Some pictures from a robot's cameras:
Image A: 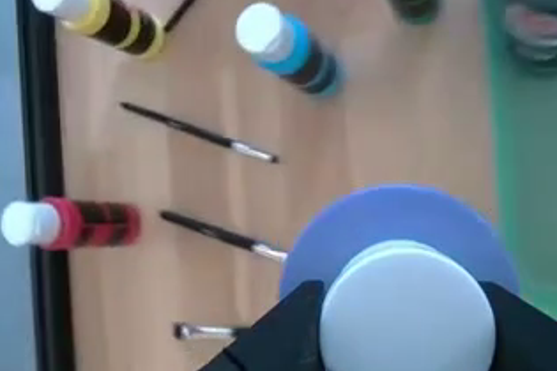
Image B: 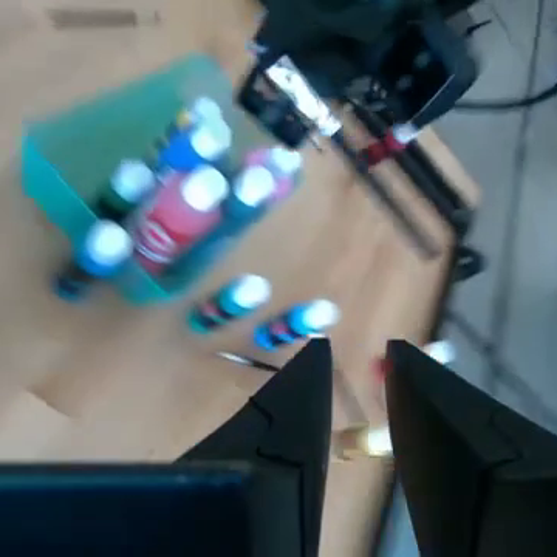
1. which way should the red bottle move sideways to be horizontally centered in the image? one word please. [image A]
right
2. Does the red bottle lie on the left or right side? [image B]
left
